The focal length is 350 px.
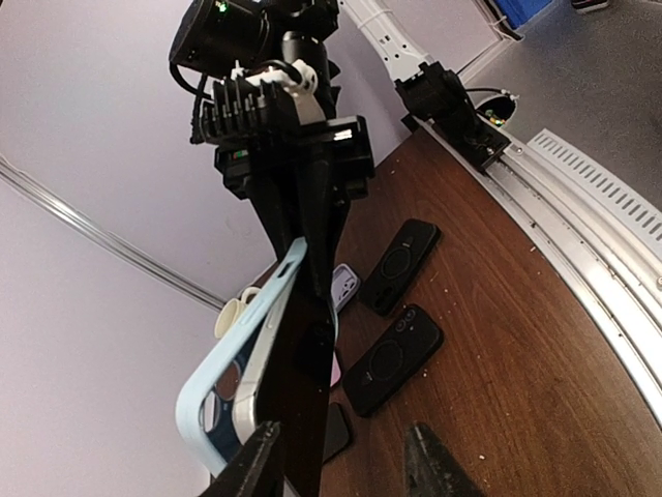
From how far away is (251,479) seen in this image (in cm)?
6.5

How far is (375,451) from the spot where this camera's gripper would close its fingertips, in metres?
0.326

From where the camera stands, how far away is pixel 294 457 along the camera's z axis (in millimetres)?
112

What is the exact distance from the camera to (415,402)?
36.8 cm

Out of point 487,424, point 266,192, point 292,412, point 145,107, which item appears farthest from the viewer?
point 145,107

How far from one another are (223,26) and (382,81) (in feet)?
1.800

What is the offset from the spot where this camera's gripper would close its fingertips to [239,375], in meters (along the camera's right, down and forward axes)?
(-0.037, -0.012, 0.021)

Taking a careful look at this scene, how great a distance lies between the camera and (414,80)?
0.447 metres

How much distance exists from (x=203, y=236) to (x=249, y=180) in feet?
2.340

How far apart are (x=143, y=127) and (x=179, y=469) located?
729 mm

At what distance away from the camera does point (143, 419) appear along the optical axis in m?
0.587

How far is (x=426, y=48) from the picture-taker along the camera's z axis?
619 millimetres

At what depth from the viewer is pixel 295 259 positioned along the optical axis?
0.594 feet

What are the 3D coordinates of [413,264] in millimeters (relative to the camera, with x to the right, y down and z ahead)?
(100, 8, 473)

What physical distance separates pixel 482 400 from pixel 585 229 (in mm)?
211

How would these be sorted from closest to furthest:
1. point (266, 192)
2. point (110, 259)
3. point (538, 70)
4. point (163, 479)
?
point (266, 192) < point (538, 70) < point (163, 479) < point (110, 259)

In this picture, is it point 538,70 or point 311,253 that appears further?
point 538,70

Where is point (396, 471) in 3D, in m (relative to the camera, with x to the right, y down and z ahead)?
(0.062, 0.234, 0.332)

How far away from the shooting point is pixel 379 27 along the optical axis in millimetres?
421

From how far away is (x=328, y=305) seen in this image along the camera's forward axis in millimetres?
216

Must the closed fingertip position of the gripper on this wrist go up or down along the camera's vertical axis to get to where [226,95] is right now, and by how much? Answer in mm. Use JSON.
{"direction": "up", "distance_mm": 119}

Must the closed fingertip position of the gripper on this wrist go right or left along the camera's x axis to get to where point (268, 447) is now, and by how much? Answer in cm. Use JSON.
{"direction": "left", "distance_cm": 2.0}

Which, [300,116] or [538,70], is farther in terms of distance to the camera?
[538,70]

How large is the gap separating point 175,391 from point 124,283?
31.1cm

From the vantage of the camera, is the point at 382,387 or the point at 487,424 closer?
the point at 487,424

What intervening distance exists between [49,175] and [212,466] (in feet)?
3.119

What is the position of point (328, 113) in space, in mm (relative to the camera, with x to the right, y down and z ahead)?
(-9, -106, 239)
